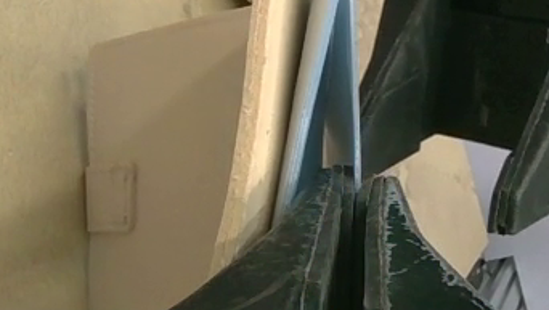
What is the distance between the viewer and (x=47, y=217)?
23.7cm

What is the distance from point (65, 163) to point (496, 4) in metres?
0.163

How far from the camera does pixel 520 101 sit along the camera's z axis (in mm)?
249

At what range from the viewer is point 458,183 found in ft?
2.144

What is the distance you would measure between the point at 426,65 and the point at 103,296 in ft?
0.432

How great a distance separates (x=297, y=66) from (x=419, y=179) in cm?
44.3

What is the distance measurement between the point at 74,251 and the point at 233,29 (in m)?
0.093

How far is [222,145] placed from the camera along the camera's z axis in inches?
8.15

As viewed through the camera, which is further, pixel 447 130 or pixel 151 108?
pixel 447 130

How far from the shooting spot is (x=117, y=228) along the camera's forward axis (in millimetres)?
233

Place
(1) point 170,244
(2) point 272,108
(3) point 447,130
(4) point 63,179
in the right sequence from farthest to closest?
(3) point 447,130, (4) point 63,179, (1) point 170,244, (2) point 272,108

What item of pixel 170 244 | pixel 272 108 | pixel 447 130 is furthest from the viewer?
pixel 447 130

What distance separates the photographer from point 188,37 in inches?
8.46

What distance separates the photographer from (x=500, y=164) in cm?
72.9

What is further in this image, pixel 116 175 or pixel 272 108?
pixel 116 175

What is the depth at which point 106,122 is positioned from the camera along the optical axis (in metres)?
0.235

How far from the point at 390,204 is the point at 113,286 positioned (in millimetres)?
143

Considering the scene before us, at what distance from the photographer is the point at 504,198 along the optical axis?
181mm

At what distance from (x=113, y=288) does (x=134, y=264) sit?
0.043 feet

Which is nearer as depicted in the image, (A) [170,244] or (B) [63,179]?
(A) [170,244]

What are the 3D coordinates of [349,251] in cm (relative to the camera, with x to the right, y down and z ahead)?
(1.2, 1.4, 10.7)

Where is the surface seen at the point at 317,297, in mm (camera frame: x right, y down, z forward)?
(5, 17, 84)

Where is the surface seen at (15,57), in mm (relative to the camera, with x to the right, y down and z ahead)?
(-82, -32, 237)
